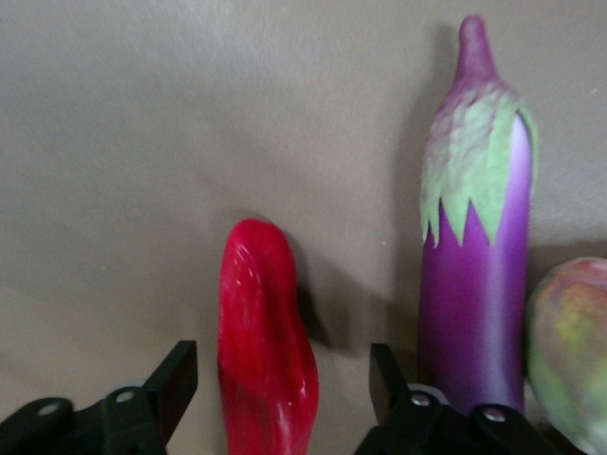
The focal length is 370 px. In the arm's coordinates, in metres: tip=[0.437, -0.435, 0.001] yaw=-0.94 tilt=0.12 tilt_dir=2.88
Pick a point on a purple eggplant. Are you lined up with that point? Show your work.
Purple eggplant: at (479, 171)
Where the gripper would land: (283, 370)
Error right in the image: about 0.068 m
Error up in the image: about 0.086 m
Image right, in the arm's axes = (cos(yaw), sin(yaw)) = (cos(-0.94), sin(-0.94)) = (0.590, -0.808)
Image up, in the arm's axes = (-sin(yaw), cos(yaw)) = (0.808, 0.590)
Move = error right * image right + error up * image up = 0.068 * (0.590, -0.808) + 0.086 * (0.808, 0.590) = (0.110, -0.004) m
Target = tip + move = (0.437, -0.435) + (0.110, -0.004) = (0.547, -0.439) m
Distance to move = sqrt(0.110^2 + (-0.004)^2) = 0.110 m
Lined up (within 0.02 m)? 0.110 >= 0.02, so no
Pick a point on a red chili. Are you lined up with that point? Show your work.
Red chili: at (268, 374)
Where the gripper would land: (283, 370)
Error right in the image: about 0.000 m
Error up in the image: about 0.016 m
Image right, in the arm's axes = (cos(yaw), sin(yaw)) = (cos(-0.94), sin(-0.94)) = (0.590, -0.808)
Image up, in the arm's axes = (-sin(yaw), cos(yaw)) = (0.808, 0.590)
Move = error right * image right + error up * image up = 0.000 * (0.590, -0.808) + 0.016 * (0.808, 0.590) = (0.013, 0.009) m
Target = tip + move = (0.437, -0.435) + (0.013, 0.009) = (0.450, -0.426) m
Distance to move = sqrt(0.013^2 + 0.009^2) = 0.016 m
Lined up (within 0.02 m)? 0.016 < 0.02, so yes
